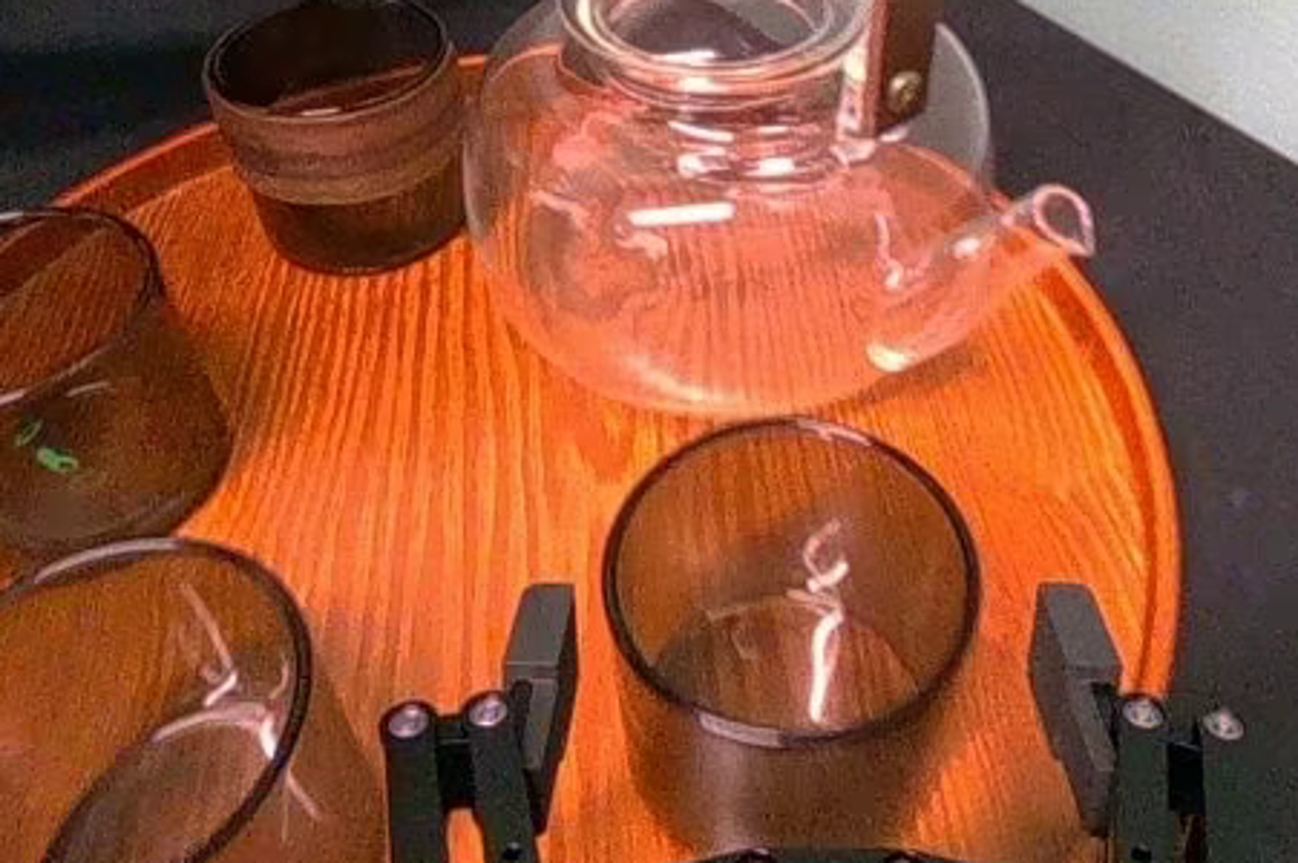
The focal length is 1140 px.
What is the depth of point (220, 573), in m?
0.205
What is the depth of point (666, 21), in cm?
27.1
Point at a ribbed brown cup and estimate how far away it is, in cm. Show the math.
Position in the image: (289, 87)
Endpoints: (304, 3), (403, 263)
Size in the image = √((403 − 304)² + (263 − 3)²) = 278 px
Actual size ≈ 8.9 cm
Distance from the camera = focal length × actual size / size in the image = 1140 × 8.9 / 278 = 36.5 cm
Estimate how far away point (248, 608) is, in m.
0.208
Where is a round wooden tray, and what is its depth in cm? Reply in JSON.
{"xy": [418, 476], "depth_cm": 28.7}
